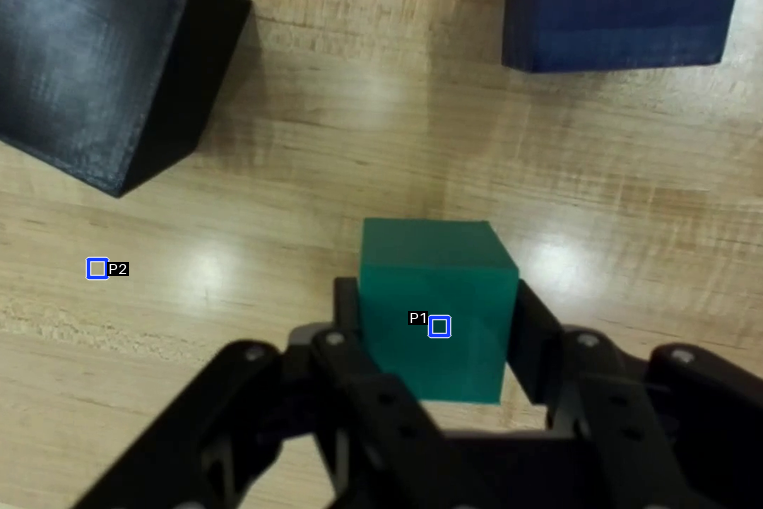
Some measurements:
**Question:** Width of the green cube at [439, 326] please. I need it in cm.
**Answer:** 4.3 cm.

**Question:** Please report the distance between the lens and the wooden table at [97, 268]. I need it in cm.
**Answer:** 25.1 cm.

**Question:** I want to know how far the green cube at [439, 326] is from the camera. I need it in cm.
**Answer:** 14.9 cm.

